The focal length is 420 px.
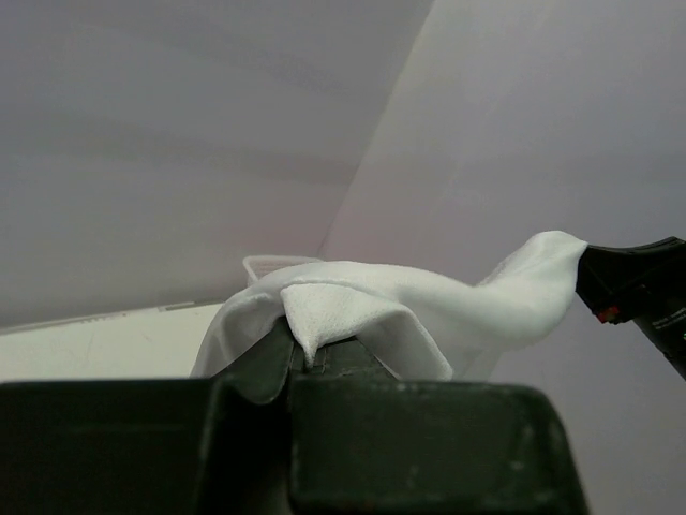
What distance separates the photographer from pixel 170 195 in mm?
778

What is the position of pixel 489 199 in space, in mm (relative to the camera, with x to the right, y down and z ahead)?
(309, -125, 840)

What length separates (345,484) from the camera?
3.0 cm

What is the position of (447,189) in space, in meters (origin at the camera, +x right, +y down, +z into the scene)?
(0.242, -0.155, 0.903)

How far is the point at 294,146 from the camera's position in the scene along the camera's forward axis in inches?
35.30

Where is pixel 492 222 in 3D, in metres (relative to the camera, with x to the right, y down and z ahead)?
(0.315, -0.078, 0.840)

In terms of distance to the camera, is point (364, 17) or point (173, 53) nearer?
point (173, 53)

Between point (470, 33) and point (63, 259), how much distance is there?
0.879 m

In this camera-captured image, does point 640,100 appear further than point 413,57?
No

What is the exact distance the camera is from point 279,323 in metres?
0.115

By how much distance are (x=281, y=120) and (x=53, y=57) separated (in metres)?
0.392

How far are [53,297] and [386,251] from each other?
2.279 ft

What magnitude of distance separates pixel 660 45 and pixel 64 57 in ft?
2.831

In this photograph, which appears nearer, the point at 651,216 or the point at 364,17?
the point at 651,216

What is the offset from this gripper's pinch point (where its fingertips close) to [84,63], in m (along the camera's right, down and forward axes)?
(-0.338, -0.287, 0.420)

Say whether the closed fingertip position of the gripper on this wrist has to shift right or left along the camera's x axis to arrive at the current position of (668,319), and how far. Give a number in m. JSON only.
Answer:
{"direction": "right", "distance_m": 0.313}

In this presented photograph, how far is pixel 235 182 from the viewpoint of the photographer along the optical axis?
85.5cm

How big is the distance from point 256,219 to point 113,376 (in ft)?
1.408

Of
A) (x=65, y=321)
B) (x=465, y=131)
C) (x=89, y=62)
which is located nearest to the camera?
(x=89, y=62)

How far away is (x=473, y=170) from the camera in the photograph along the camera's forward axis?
859mm

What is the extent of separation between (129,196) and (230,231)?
0.799ft

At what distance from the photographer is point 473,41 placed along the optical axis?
84.0 centimetres

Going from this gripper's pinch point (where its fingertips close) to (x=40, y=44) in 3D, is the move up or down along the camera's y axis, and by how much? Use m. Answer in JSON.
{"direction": "up", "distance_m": 0.292}

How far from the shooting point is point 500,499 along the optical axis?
0.095 ft

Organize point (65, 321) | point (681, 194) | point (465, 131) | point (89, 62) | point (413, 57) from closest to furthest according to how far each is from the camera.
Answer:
point (89, 62) → point (681, 194) → point (65, 321) → point (465, 131) → point (413, 57)

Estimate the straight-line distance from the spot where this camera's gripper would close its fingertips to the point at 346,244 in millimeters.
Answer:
964

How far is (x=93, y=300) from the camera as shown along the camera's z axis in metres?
0.807
